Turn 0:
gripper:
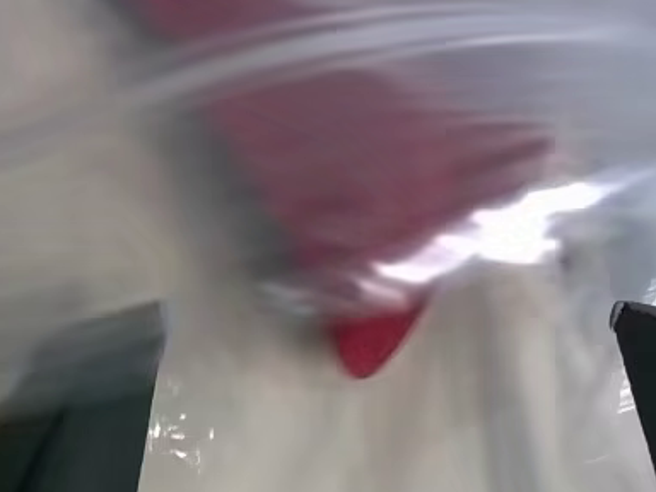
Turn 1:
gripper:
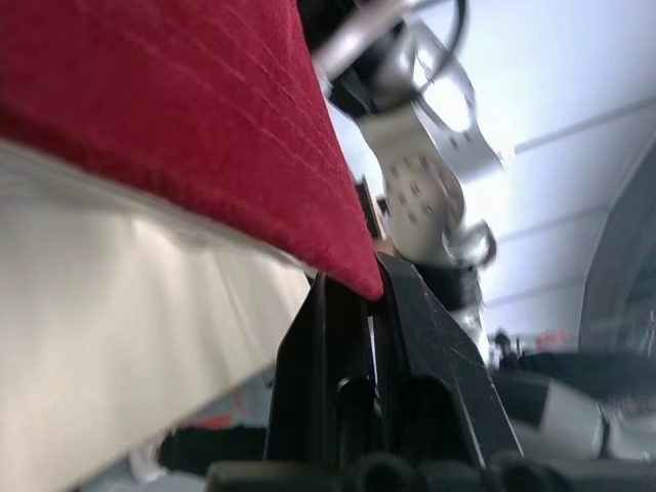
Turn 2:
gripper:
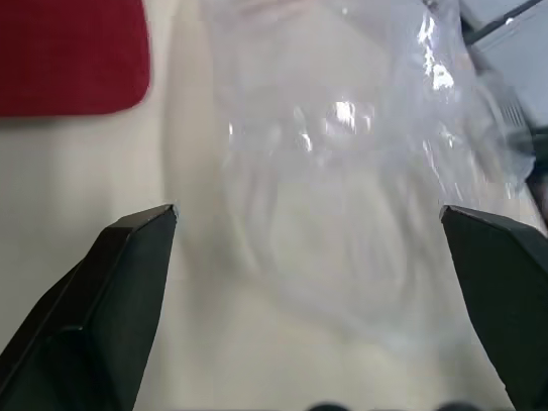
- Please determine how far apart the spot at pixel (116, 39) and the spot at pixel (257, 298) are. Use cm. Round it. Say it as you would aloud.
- thirteen centimetres
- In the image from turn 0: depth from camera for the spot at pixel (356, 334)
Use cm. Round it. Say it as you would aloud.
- fifteen centimetres
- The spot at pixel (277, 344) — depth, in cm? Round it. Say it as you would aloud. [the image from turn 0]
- fifteen centimetres
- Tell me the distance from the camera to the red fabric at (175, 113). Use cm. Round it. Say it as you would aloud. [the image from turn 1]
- six centimetres
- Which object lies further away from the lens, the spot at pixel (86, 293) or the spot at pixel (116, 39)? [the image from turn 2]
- the spot at pixel (116, 39)
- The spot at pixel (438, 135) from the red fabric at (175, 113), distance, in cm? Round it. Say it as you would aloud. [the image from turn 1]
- twenty centimetres
